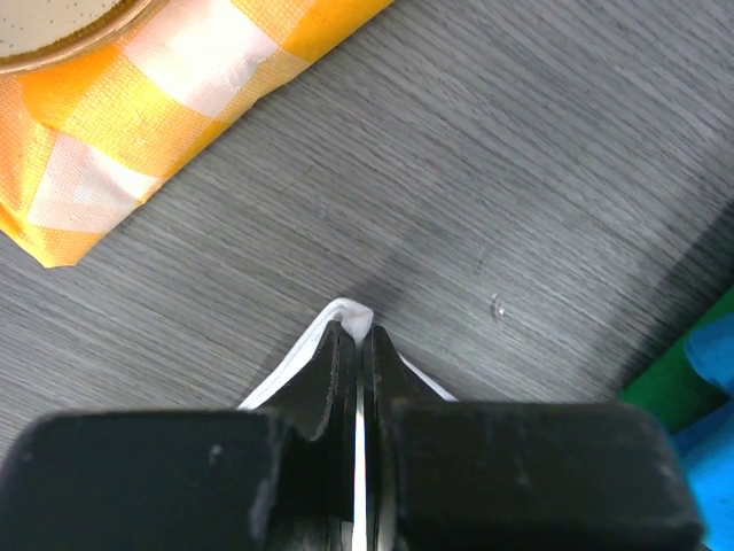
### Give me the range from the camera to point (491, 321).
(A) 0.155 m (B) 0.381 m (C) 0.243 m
(A) 0.155 m

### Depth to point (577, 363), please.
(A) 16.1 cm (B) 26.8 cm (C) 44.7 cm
(A) 16.1 cm

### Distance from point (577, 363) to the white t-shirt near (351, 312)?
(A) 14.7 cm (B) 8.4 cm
(B) 8.4 cm

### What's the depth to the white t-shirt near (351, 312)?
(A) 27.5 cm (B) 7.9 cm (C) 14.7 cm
(C) 14.7 cm

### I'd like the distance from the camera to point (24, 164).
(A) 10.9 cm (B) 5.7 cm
(A) 10.9 cm

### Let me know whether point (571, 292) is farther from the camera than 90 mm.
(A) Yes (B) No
(A) Yes

